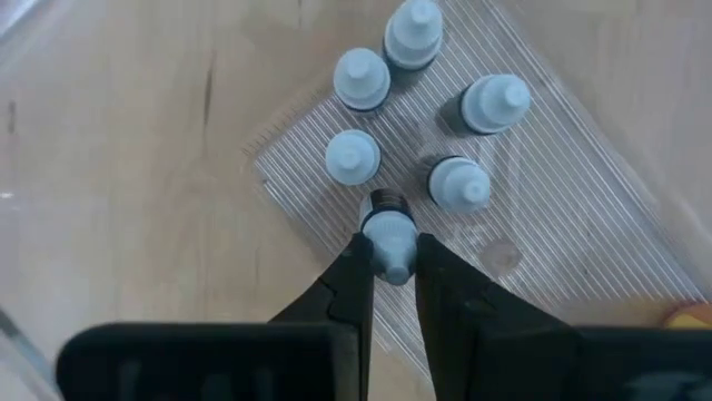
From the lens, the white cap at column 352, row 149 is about 11 cm away.
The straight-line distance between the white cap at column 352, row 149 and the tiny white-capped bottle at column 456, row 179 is 3 cm.
